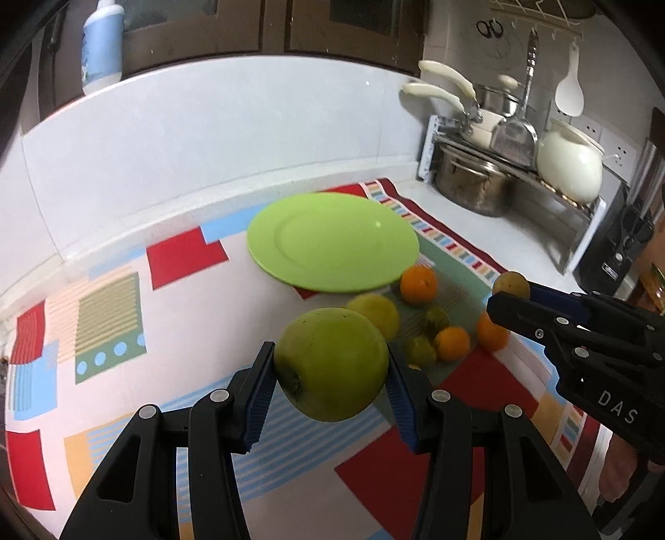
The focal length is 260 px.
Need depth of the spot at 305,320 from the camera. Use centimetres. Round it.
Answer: about 10 centimetres
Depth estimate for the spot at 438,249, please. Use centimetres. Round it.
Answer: about 34 centimetres
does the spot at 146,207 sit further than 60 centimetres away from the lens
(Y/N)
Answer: N
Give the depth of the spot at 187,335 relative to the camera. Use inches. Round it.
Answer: about 9 inches
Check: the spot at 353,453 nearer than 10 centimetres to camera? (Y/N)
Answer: N
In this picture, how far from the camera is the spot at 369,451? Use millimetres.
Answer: about 156 millimetres
